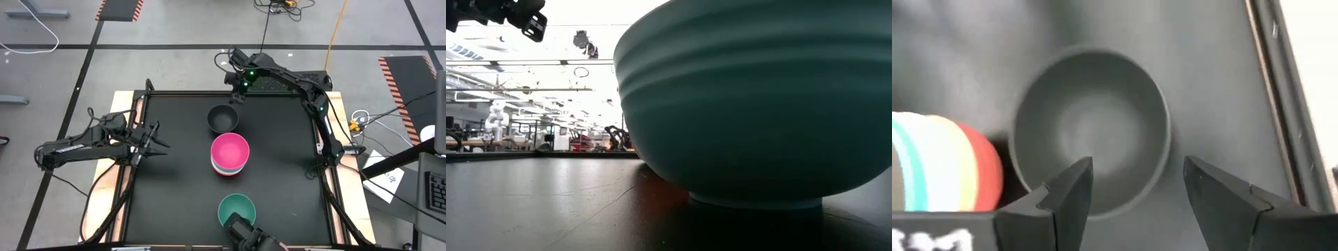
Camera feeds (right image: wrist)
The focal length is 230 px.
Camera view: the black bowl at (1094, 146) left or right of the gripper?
left
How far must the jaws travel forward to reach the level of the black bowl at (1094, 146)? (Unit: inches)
5.7
